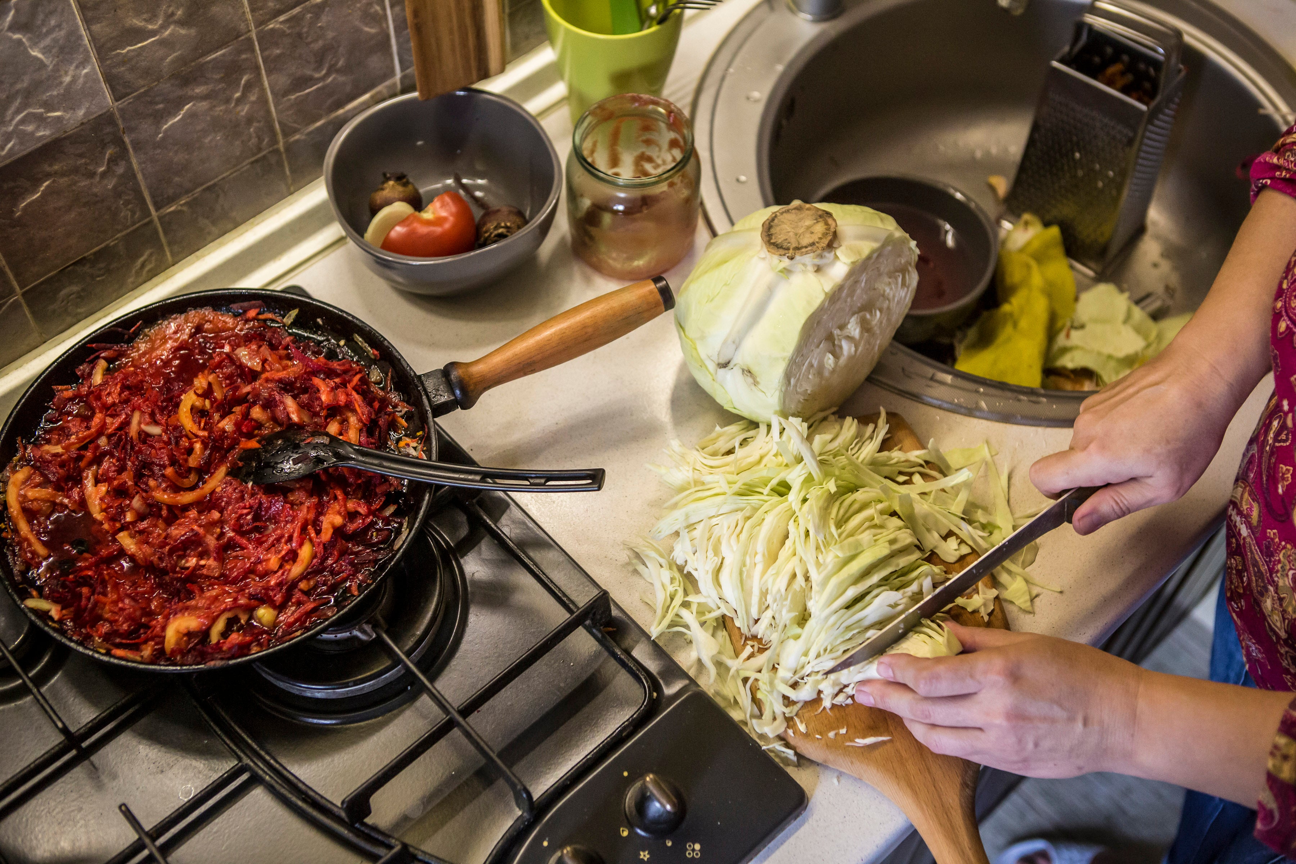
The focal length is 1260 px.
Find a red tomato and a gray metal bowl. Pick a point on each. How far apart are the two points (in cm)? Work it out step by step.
Red tomato: pixel (436, 229), depth ≈ 85.7 cm
Gray metal bowl: pixel (433, 167), depth ≈ 93.4 cm
Offset across the image ≈ 6.0 cm
Depth offset = 93.4 - 85.7 = 7.7 cm
Straight-line distance = √(offset across the image² + depth offset²) = √(6.0² + 7.7²) = 9.8 cm
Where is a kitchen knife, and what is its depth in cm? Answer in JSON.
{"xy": [970, 576], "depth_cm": 72.9}
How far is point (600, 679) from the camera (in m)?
0.744
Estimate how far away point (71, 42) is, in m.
0.743
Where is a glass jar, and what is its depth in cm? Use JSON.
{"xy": [633, 187], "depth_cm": 84.0}
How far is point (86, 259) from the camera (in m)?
0.831
